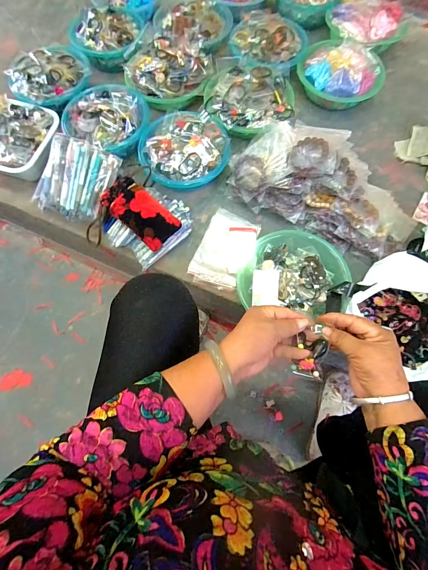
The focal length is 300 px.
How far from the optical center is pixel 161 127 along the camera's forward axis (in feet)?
2.47

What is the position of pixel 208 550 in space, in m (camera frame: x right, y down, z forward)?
(-0.004, 0.184, 0.206)

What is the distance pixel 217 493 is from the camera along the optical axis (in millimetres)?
250

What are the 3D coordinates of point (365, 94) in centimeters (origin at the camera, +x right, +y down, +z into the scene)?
(41.7, -52.6, 81.8)

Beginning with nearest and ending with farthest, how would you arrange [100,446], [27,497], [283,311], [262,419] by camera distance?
[27,497], [100,446], [283,311], [262,419]

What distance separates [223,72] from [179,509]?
3.130 feet

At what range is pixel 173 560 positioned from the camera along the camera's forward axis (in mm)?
194

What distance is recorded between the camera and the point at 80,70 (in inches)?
32.28

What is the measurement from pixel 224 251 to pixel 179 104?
450 millimetres

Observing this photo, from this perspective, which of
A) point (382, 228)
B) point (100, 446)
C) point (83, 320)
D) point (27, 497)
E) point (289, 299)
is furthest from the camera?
point (83, 320)

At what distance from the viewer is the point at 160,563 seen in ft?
0.62

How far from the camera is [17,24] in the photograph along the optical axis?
3.404ft

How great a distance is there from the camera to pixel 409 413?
316mm

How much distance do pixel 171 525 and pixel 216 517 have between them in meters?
0.04

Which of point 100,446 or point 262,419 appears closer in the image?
point 100,446

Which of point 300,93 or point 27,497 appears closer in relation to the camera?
point 27,497

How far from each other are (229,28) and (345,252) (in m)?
0.79

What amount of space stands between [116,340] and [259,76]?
0.78 meters

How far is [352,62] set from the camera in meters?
0.82

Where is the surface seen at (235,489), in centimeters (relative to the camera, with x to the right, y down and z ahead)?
(2.1, 20.2, 29.2)

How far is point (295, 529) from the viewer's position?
23.4cm

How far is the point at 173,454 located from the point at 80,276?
0.72 m
